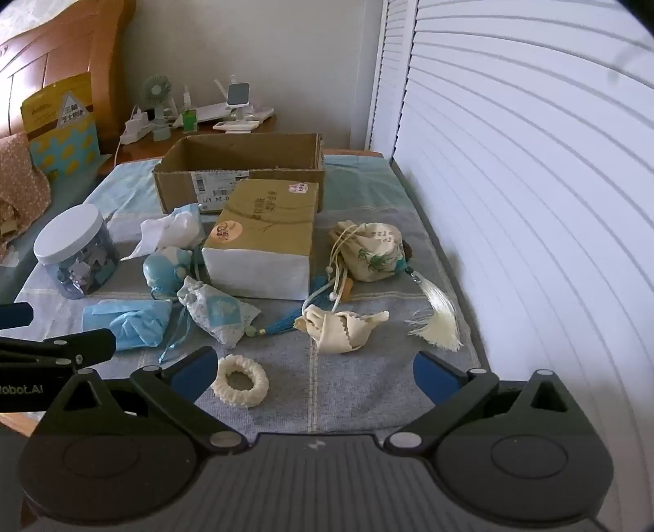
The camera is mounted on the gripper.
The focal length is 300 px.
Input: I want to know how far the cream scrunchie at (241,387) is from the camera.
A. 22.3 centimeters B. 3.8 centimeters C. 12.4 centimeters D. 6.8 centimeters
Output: A.
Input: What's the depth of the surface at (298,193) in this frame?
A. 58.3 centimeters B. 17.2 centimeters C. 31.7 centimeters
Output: C.
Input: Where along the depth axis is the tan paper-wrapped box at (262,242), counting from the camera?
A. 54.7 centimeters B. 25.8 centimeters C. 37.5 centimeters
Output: B.
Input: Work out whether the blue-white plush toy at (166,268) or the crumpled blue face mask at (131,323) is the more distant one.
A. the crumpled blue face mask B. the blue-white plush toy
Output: B.
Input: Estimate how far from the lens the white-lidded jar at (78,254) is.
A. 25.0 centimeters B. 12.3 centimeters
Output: A.
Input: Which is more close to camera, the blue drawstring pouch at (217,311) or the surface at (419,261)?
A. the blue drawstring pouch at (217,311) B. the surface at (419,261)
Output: A.
